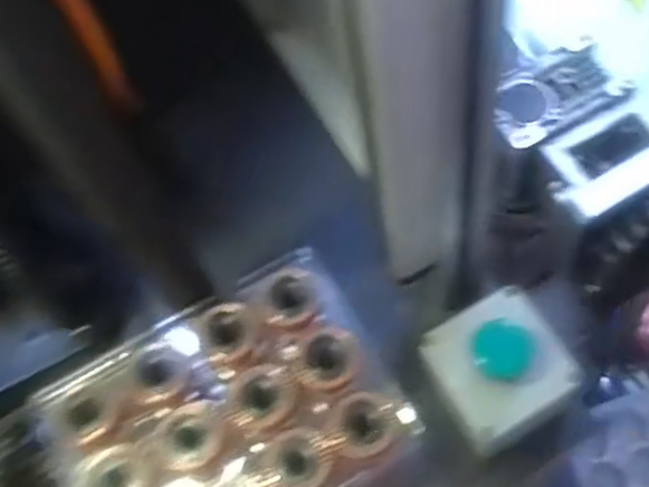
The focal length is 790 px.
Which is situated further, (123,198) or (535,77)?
(535,77)

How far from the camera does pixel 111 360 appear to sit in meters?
0.536

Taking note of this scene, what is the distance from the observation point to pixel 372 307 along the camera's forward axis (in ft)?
2.003

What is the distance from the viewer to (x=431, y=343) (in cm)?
51.3

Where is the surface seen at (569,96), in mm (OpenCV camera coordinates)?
(208, -125, 646)

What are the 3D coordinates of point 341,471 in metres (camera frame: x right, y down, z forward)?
(0.012, 0.131, 0.467)

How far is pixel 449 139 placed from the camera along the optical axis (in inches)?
15.34

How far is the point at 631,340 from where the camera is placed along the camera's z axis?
4.183 feet

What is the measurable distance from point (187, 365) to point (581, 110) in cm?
36.9

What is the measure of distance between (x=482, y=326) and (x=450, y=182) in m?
0.116

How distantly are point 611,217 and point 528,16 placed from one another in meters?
0.752

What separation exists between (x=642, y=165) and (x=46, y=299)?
0.451m

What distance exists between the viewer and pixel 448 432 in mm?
542

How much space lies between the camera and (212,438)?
49.3 cm

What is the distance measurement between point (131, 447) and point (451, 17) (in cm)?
32.0

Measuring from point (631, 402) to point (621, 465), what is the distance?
7.6cm

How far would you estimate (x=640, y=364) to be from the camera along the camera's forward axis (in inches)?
49.17

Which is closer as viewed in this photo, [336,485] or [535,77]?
[336,485]

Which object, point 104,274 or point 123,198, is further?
point 104,274

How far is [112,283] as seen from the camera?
0.651 m

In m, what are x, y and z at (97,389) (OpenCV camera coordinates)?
(-0.136, 0.088, 0.515)
